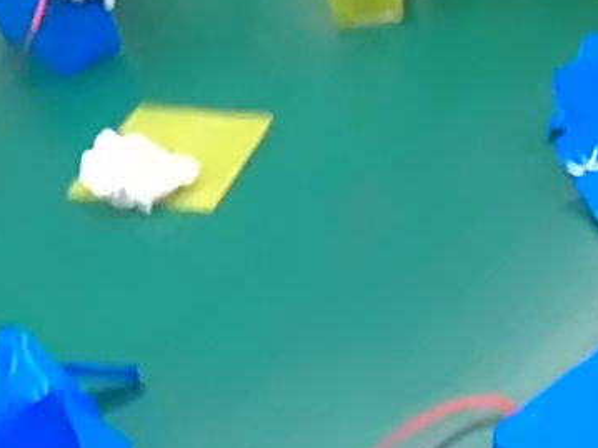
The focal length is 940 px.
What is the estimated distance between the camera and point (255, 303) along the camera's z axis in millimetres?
811

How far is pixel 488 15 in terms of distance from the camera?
96.4 centimetres

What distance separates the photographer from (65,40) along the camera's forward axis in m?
0.97

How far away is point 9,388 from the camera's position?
1.599 feet

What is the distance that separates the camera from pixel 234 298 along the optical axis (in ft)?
2.65

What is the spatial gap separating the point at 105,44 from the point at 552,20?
17.49 inches

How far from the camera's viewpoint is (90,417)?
1.767 ft

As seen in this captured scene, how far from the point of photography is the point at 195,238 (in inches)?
31.42

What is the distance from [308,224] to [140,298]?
155 mm

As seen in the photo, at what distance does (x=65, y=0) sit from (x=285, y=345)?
0.40m

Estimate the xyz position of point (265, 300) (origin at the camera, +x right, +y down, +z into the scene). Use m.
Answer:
(-0.028, 0.066, 0.811)

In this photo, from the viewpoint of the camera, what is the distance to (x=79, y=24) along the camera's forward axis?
3.175ft

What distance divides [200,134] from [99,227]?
11.9cm

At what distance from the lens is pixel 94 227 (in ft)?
2.74

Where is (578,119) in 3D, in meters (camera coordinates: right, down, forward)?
(0.218, -0.081, 0.724)

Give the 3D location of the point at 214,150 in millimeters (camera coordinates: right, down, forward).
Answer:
(-72, -62, 833)
